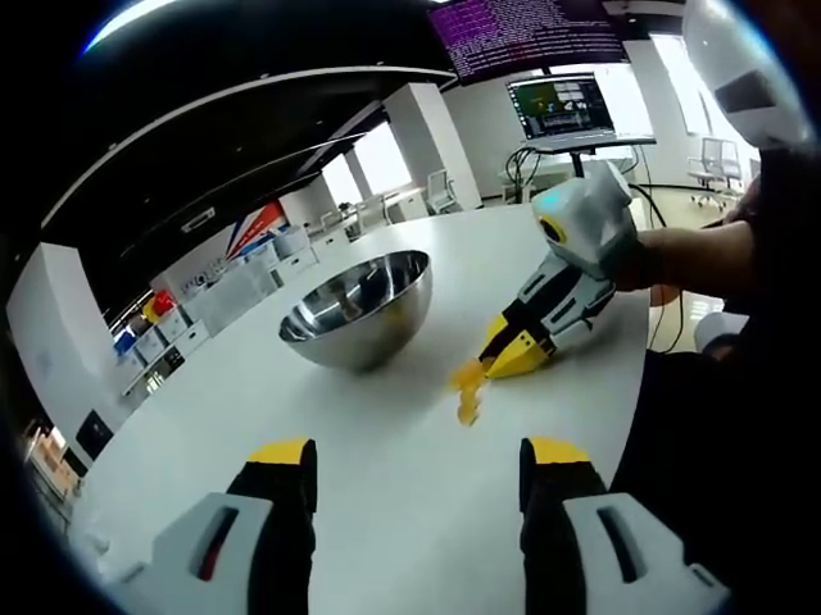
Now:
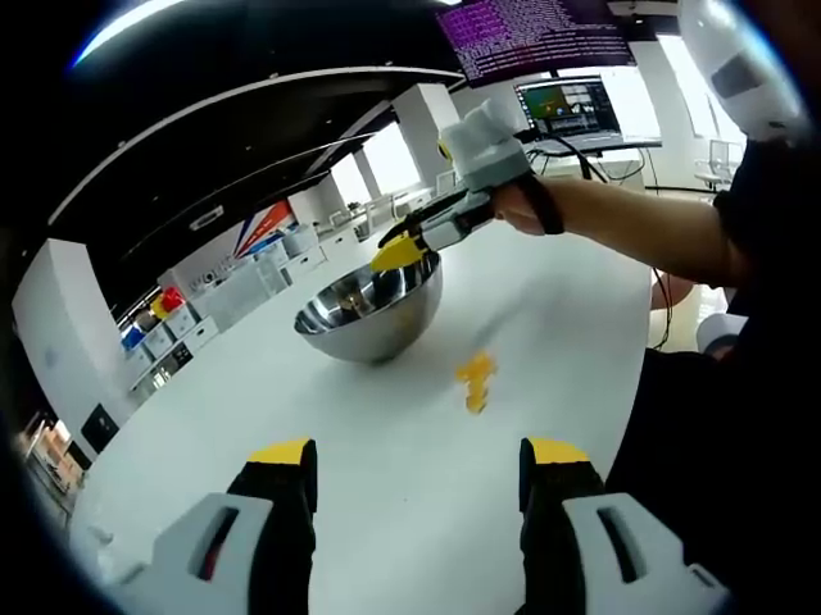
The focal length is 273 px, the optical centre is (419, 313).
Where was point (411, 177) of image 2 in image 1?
[402, 177]
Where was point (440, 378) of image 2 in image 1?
[431, 386]
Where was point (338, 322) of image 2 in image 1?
[324, 327]
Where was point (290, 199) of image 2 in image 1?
[281, 200]
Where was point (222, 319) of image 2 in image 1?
[213, 323]
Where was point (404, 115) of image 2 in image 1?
[395, 115]
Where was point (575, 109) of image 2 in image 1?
[567, 106]
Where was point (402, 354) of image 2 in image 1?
[391, 360]
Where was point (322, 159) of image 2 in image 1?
[313, 160]
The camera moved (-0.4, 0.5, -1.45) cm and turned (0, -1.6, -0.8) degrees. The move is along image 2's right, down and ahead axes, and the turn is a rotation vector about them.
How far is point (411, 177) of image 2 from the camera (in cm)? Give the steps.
Same point in image 1: (402, 177)
Lens distortion: too large to triangulate
Depth ≈ 495.6 cm
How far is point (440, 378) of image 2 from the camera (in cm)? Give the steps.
Same point in image 1: (431, 386)
Lens distortion: small
Corrected for the turn = (431, 386) rotated by (0, 1.6, 0.8) degrees = (438, 386)
Shift in y = 386 - 378 = 8 px, too small to triangulate
Depth ≈ 27.8 cm
